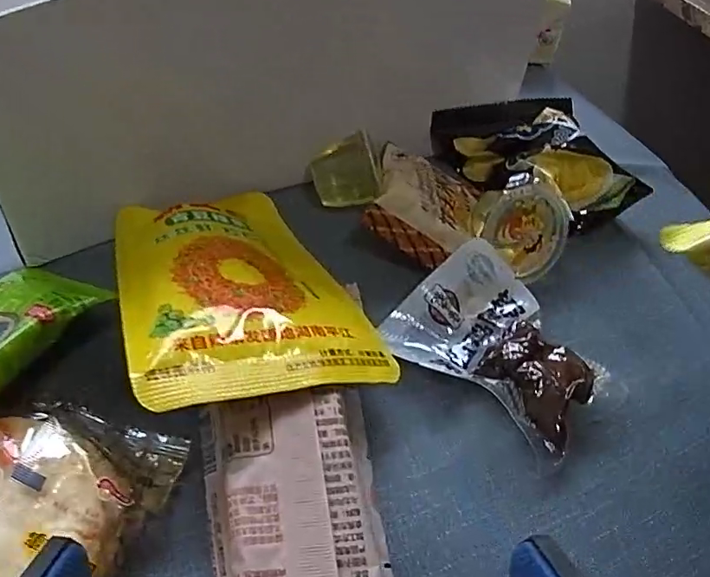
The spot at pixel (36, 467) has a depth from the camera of 0.13 m.
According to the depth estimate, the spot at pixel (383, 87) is 0.25 m from the camera.
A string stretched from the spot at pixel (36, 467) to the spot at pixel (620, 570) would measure 0.20 m.
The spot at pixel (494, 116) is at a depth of 0.30 m.
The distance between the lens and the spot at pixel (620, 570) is 0.15 m.
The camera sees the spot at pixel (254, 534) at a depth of 0.13 m.
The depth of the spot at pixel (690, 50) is 0.65 m.
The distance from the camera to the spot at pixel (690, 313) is 0.25 m.
